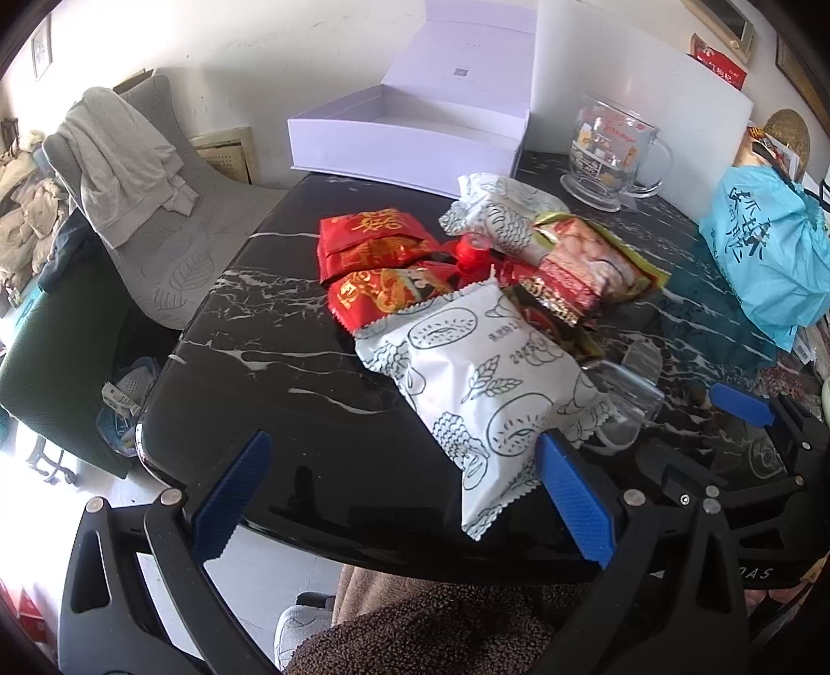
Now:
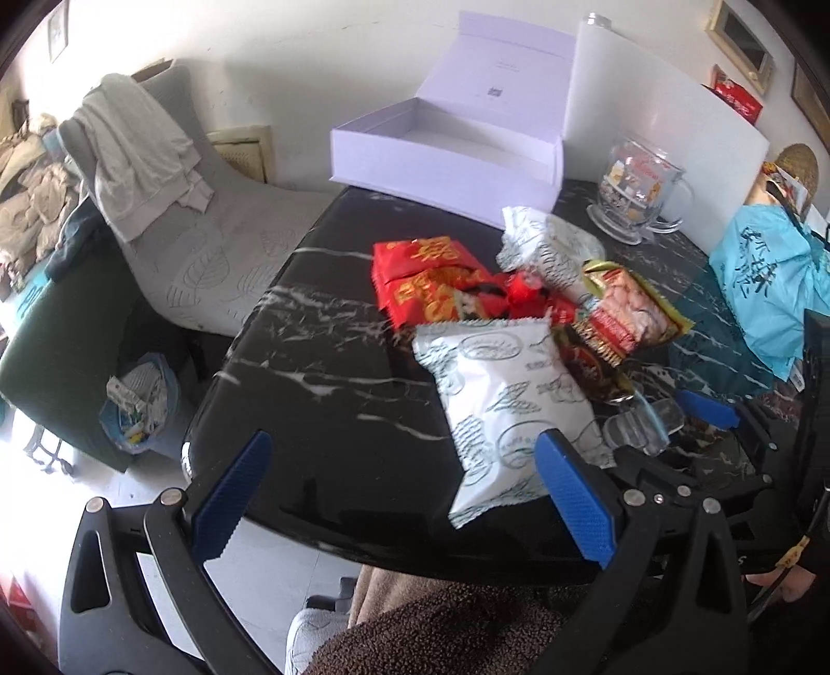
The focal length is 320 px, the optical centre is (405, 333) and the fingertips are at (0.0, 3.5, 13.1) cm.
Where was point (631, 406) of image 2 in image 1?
[601, 373]
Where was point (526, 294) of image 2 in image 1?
[473, 257]
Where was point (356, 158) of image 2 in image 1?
[312, 144]
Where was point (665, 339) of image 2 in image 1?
[636, 294]
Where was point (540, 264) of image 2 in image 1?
[489, 224]
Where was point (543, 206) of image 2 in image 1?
[500, 171]
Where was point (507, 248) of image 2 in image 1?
[453, 212]
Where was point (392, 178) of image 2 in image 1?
[348, 159]
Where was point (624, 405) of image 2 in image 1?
[592, 373]
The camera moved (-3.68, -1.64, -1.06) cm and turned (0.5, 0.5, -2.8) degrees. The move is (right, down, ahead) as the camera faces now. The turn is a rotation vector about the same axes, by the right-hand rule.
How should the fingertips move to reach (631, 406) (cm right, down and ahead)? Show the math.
In image 1: (601, 373)
Lens distortion: too large to triangulate
Depth ≈ 16.2 cm
Right of the camera ≈ 14.4 cm
Down from the camera ≈ 4.7 cm
From the fingertips = (right, down, depth) − fingertips = (14.4, 4.7, 16.2) − (0.0, 3.5, 13.1) = (14.4, 1.2, 3.1) cm
Between the fingers? no
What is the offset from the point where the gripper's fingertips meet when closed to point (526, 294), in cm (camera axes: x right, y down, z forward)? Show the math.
In image 1: (473, 257)
Lens distortion: too large to triangulate
Depth ≈ 19.1 cm
Right of the camera ≈ 7.7 cm
Down from the camera ≈ -2.5 cm
From the fingertips = (right, down, depth) − fingertips = (7.7, -2.5, 19.1) − (0.0, 3.5, 13.1) = (7.7, -6.0, 6.0) cm
Between the fingers? no
